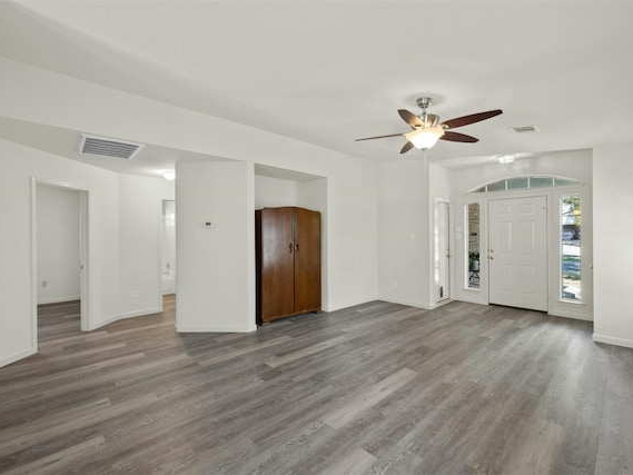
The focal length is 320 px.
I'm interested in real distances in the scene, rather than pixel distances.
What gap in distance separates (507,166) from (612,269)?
2.39 metres

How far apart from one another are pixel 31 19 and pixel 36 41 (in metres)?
0.34

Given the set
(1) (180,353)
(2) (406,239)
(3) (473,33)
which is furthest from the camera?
(2) (406,239)

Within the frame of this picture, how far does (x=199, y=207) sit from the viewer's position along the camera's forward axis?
434 centimetres

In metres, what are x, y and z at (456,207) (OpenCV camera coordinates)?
(2.81, -0.60, 6.30)

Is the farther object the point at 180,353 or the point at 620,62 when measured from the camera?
the point at 180,353

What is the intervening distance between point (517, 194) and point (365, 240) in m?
2.82

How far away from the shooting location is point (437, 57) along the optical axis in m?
2.33

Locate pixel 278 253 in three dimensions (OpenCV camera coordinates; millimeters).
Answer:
(-581, 239, 4853)

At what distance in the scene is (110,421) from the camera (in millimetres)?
2347

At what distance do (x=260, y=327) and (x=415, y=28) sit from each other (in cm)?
396

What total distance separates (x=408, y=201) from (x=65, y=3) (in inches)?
205

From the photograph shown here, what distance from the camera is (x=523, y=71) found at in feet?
8.25

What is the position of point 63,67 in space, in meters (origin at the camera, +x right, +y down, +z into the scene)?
(-2.14, -1.44, 2.68)

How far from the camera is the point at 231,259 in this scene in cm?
438

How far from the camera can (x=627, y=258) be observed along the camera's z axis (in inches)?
154

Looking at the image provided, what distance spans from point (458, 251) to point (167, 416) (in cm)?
562

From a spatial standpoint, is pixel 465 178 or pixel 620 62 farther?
pixel 465 178

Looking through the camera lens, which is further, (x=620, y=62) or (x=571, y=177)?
(x=571, y=177)

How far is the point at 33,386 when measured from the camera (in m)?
2.87

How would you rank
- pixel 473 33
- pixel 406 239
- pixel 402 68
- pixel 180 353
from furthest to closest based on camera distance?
1. pixel 406 239
2. pixel 180 353
3. pixel 402 68
4. pixel 473 33

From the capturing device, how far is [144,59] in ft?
8.11

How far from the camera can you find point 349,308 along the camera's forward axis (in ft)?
18.5
